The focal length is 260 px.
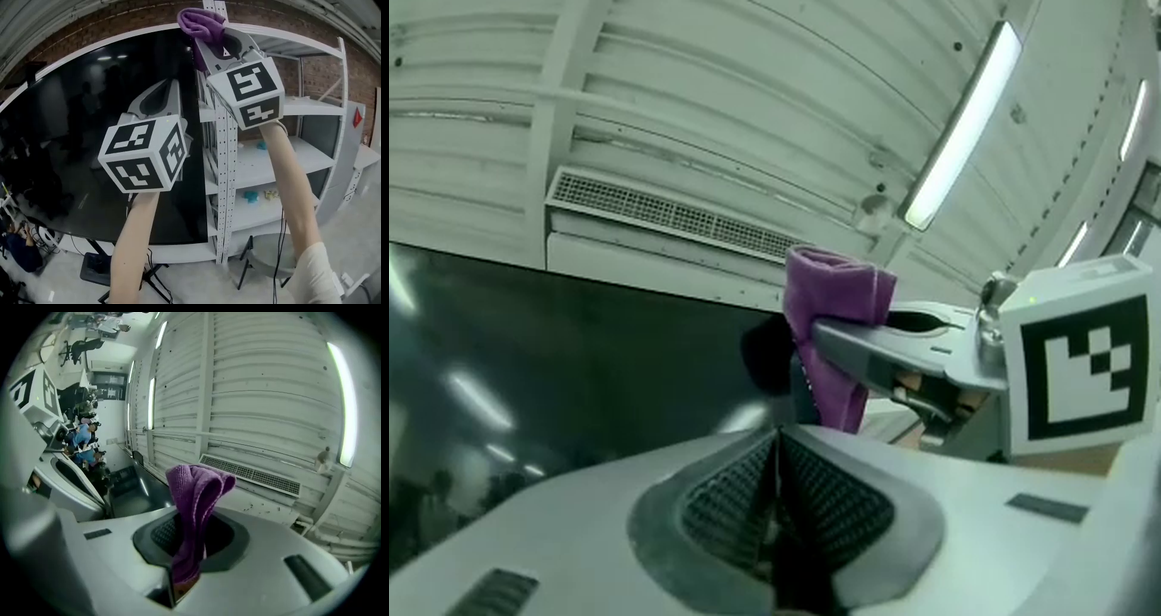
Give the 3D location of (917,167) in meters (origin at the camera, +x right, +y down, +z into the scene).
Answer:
(0.902, -0.890, 1.382)

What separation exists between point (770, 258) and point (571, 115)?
1.094 metres

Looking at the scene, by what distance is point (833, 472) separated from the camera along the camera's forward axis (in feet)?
0.243

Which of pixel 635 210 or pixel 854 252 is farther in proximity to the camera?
pixel 854 252

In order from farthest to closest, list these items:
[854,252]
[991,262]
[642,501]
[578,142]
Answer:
[991,262], [854,252], [578,142], [642,501]

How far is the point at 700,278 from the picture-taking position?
1.176 m

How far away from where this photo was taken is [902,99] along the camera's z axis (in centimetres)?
109.7

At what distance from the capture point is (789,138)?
1.144 m

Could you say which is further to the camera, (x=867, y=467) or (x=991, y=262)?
(x=991, y=262)

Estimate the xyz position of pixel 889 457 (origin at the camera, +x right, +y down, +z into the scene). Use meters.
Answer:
(0.038, 0.050, 0.075)

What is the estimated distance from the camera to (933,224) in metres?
1.669

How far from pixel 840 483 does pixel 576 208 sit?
123.5cm

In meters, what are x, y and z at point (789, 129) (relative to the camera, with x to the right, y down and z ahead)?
(0.074, -0.889, 1.119)

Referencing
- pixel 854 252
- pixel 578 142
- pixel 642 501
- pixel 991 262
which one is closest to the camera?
pixel 642 501

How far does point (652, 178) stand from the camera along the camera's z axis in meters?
1.098

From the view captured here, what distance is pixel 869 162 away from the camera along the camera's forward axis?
1.308 m

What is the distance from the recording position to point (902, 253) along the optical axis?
1545 millimetres

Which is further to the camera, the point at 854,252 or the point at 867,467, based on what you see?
the point at 854,252

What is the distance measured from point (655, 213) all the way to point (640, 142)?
388mm

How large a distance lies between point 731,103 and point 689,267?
798 millimetres

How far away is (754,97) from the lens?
984 millimetres

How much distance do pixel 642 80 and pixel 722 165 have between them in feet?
1.782

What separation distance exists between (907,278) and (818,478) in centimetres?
214.1
